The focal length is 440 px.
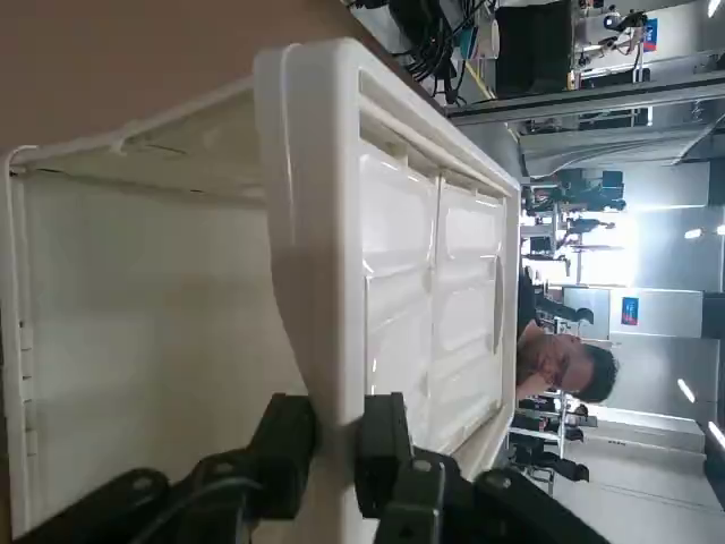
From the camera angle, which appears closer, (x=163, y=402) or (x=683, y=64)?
(x=163, y=402)

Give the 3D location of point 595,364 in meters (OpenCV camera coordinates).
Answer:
(0.695, 0.266, 1.321)

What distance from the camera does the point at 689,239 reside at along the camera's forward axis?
5.730 m

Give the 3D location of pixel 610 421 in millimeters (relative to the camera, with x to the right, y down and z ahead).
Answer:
(3539, 2094, 6307)

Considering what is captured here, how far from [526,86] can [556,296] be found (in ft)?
10.089

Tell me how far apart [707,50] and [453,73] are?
582.2cm

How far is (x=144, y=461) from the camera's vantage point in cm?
32.8

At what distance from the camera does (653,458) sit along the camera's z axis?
234.81 inches

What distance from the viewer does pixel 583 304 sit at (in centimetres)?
626.0

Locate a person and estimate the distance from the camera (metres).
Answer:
(566, 367), 1.336 metres

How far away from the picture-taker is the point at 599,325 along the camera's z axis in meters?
6.192

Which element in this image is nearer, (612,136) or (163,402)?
(163,402)

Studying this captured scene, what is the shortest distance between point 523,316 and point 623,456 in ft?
19.990

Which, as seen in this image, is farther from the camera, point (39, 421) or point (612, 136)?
point (612, 136)

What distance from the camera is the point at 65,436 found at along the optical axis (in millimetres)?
284

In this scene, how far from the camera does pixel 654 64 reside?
5.136 m

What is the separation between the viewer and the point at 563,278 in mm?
6322

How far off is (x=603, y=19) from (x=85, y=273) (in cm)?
597.9
